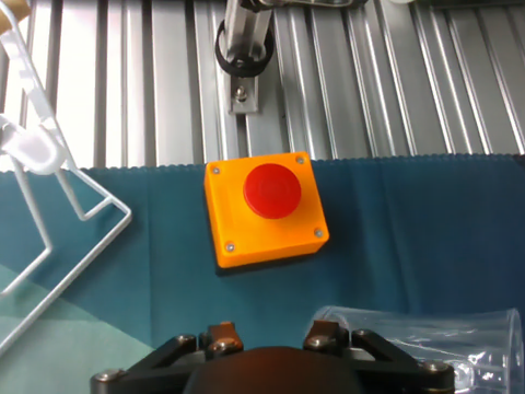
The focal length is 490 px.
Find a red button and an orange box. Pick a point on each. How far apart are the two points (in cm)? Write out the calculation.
Red button: at (272, 188), depth ~ 33.1 cm
Orange box: at (264, 210), depth ~ 32.5 cm
Gap in the image plane ~ 1.6 cm
Depth gap = 33.1 - 32.5 = 0.6 cm
Straight-line distance = sqrt(gap in the image plane**2 + depth gap**2) = sqrt(1.6**2 + 0.6**2) = 1.7 cm
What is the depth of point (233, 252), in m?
0.334
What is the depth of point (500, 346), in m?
0.407
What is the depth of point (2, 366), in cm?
33.7
